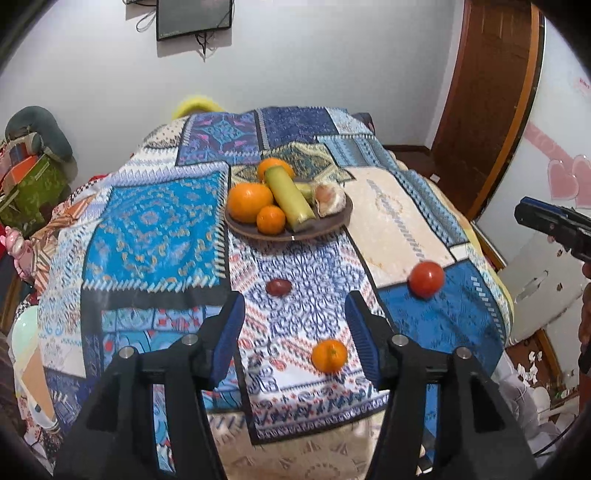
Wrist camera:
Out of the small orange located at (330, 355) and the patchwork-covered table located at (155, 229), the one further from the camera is the patchwork-covered table.
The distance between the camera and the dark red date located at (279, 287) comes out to 24.8 cm.
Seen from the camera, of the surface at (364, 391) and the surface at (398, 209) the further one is the surface at (398, 209).
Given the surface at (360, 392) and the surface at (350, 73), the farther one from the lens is the surface at (350, 73).
